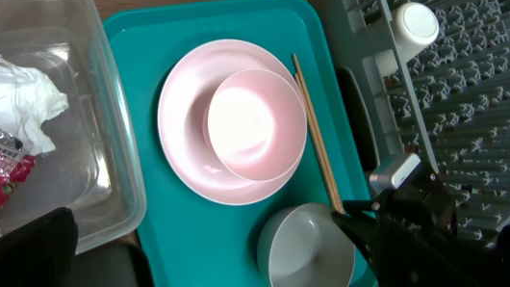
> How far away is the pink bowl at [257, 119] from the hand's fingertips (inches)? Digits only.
11.3
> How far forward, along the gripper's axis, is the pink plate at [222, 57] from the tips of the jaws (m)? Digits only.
0.285
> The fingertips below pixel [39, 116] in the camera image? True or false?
True
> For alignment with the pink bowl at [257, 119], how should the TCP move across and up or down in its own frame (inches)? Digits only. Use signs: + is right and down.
(1.4, 3.9)
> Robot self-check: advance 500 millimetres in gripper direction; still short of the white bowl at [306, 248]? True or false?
False
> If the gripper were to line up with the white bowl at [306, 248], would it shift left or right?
right
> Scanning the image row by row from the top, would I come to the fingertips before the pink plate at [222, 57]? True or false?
False
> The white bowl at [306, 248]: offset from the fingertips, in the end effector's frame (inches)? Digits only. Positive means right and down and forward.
(3.9, 9.9, 8.1)
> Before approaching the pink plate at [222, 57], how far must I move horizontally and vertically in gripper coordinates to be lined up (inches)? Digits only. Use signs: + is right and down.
(-0.2, 1.1)
